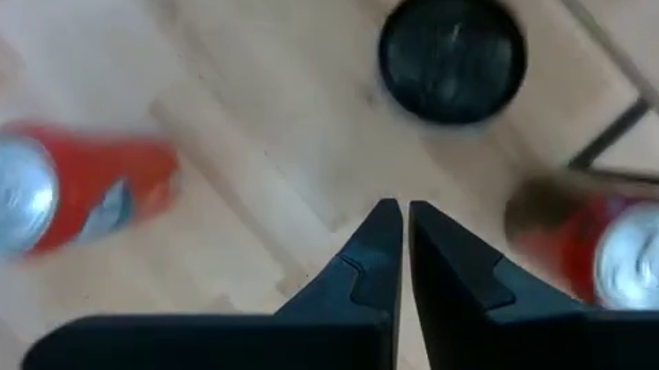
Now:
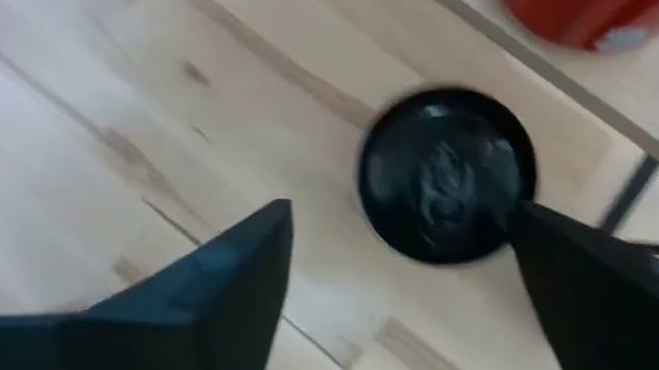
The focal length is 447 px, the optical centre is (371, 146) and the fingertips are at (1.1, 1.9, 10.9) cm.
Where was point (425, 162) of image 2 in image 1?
[437, 42]
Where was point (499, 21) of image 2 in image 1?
out of view
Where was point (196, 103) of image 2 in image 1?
out of view
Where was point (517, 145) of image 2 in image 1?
[514, 48]
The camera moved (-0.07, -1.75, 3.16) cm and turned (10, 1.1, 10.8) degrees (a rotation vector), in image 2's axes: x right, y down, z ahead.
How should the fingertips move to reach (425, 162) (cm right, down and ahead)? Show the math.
Match in image 1: (437, 42)
Lens distortion: small
Without the rotation = (437, 42) rotated by (-10, -1.1, -10.8) degrees = (414, 112)
Disparity in y = 112 - 162 = -50 px
Pixels from centre = 112 - 146 = -34 px
Depth = (focal length · move down - pixels from centre · move ahead) / disparity = (447 · (-1.75) - (-34) · 3.16) / (-50) = (-782.25 - (-107.44)) / (-50) = -674.81 / (-50) = 13.5 cm
Right of the camera = (x - centre x) · depth / focal length = (425 - 371) · 13.5 / 447 = 1.6 cm
Down from the camera = (y - centre y) · depth / focal length = (162 - 146) · 13.5 / 447 = 0.5 cm
Offset = (right, down, depth) - fingertips = (1.6, 0.5, 13.5) - (1.1, 1.9, 10.9) = (0.5, -1.4, 2.6) cm
If I closed now, would that point be between the fingertips? no
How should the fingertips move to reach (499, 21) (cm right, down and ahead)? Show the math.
Match in image 1: out of view, so can't triangulate
Depth by eye ≈ 14.8 cm
Right of the camera = (x - centre x) · depth / focal length = (499 - 371) · 14.8 / 447 = 4.2 cm
Down from the camera = (y - centre y) · depth / focal length = (21 - 146) · 14.8 / 447 = -4.1 cm
Offset = (right, down, depth) - fingertips = (4.2, -4.1, 14.8) - (1.1, 1.9, 10.9) = (3.1, -6.0, 3.9) cm
If I closed now, would that point be between the fingertips? no
